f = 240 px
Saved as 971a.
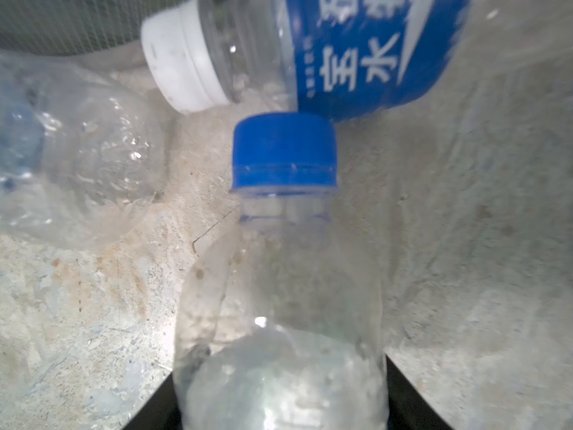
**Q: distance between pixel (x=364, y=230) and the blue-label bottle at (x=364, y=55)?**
Approx. 7.5 centimeters

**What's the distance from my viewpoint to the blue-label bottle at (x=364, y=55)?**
Approx. 6.0 centimeters

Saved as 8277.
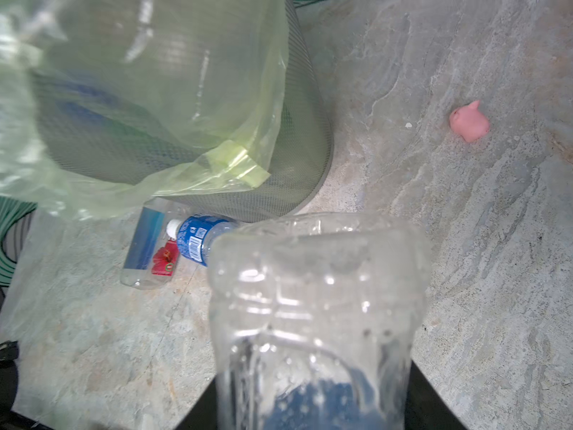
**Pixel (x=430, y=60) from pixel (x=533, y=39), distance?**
Approx. 11.9 centimeters

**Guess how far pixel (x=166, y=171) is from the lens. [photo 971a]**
Approx. 12.4 centimeters

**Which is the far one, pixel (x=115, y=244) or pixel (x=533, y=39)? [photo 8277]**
Pixel (x=115, y=244)

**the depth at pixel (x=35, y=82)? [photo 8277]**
Approx. 9.0 centimeters

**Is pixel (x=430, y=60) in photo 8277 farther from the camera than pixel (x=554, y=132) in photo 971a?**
Yes

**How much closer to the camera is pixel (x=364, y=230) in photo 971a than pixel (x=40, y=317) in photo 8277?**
40.7 centimeters

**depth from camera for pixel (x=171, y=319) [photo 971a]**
Approx. 12.9 centimeters

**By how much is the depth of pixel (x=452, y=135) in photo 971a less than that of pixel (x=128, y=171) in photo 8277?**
2.5 centimeters

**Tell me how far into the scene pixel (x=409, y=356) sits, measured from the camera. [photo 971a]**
Approx. 12.0 centimeters

